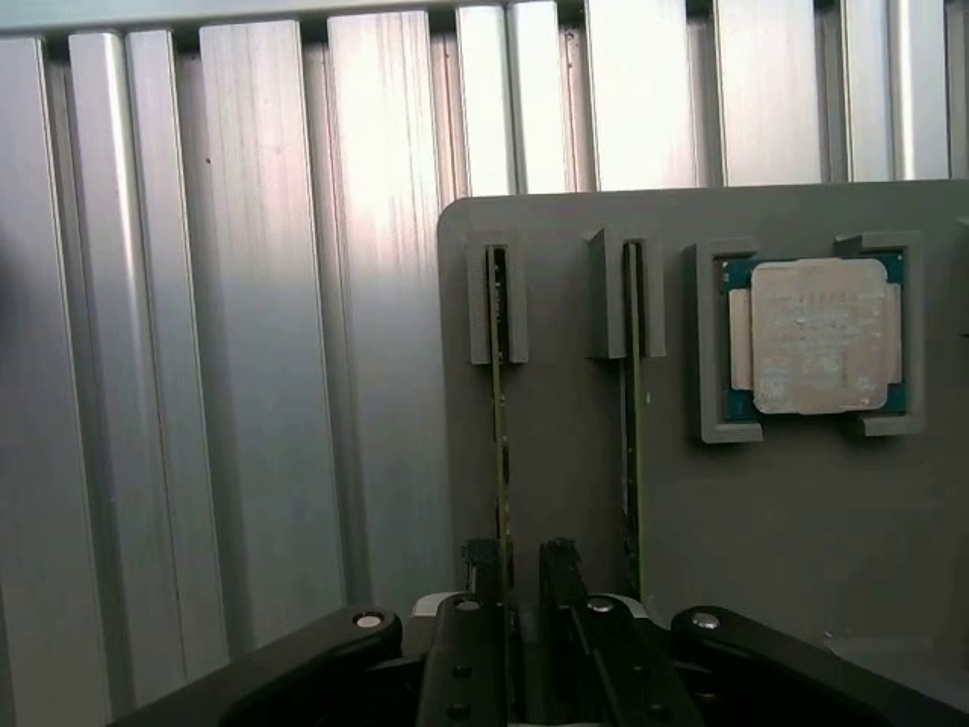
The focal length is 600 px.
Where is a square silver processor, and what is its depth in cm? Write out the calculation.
Position in the image: (825, 333)
Opposite edges: (732, 336), (900, 336)
Apparent size = 900 - 732 = 168 px
Actual size: about 4.8 cm
Distance from the camera = focal length * actual size / apparent size = 600 * 4.8 / 168 = 17.1 cm
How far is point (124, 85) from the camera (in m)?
0.19
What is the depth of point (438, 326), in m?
0.19
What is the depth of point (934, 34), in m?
0.19
